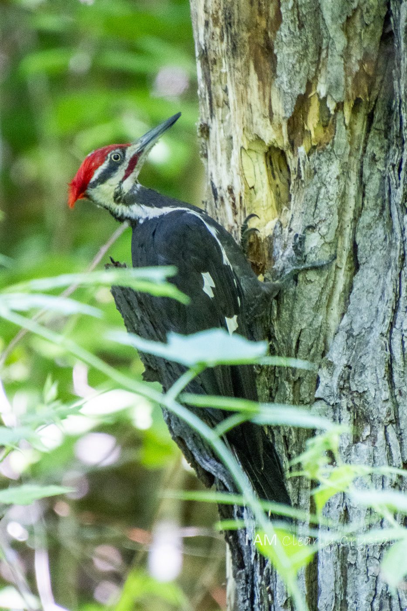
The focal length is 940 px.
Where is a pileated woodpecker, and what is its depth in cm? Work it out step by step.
Pixel: (193, 278)
Edge pixels: (123, 146), (279, 501)
Size in the image = sqrt((279 - 123)**2 + (501 - 146)**2) = 388 px
Physical size ~ 44.3 cm
Depth = focal length * physical size / size in the image = 940 * 44.3 / 388 = 107.3 cm
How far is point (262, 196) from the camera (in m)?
1.068
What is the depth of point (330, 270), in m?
1.011
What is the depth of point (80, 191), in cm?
121.0
